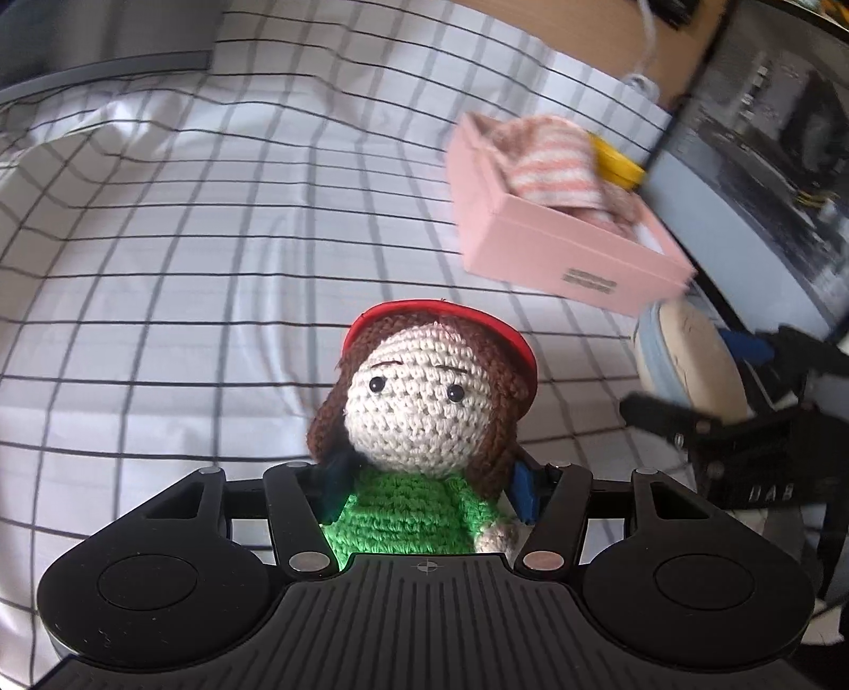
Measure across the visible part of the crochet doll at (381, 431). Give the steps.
Real size ≈ 7.0 cm
Endpoints: (307, 438), (516, 421)
Size in pixels = √((516 − 307)² + (438 − 421)²) = 210 px
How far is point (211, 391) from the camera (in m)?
0.16
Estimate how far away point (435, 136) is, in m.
0.39
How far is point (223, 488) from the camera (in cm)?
8.2
